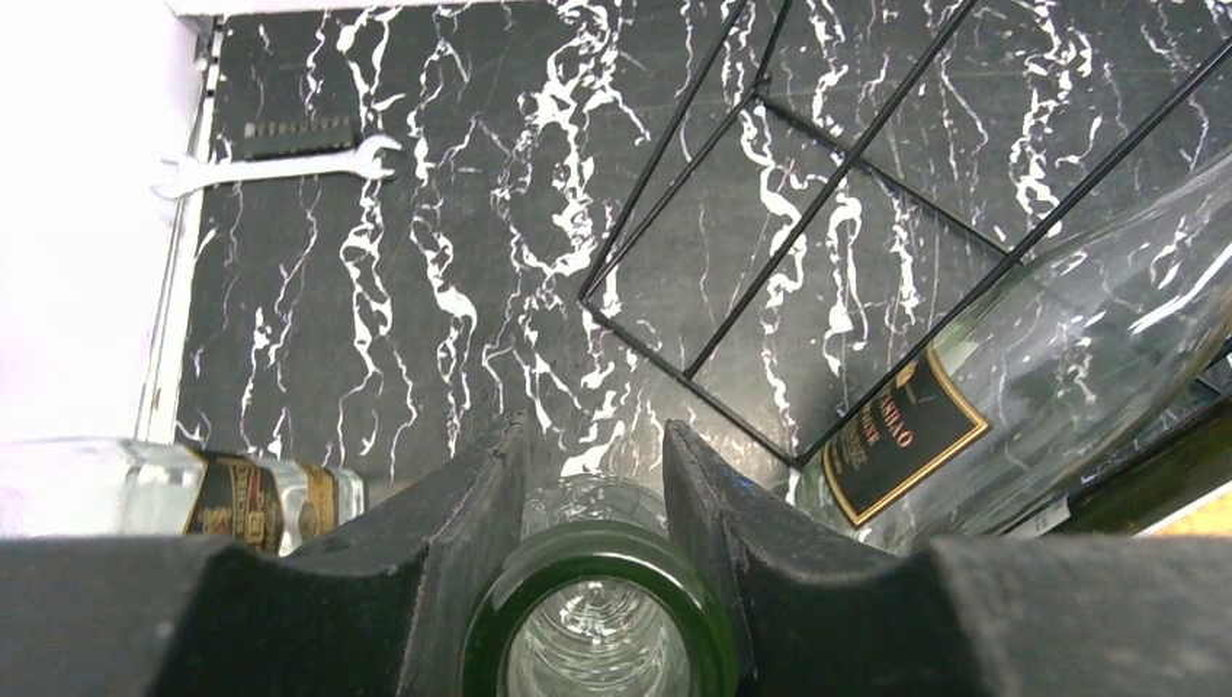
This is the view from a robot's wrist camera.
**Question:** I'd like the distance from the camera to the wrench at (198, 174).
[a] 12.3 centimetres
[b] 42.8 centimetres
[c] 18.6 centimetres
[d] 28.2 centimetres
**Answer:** [b] 42.8 centimetres

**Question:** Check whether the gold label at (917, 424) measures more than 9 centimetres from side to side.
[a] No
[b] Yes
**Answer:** [a] No

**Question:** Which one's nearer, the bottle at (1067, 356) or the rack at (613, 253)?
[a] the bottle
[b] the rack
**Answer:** [a] the bottle

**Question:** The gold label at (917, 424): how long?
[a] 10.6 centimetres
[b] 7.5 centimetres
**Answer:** [b] 7.5 centimetres

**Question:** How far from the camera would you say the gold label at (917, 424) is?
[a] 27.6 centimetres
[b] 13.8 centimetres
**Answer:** [a] 27.6 centimetres

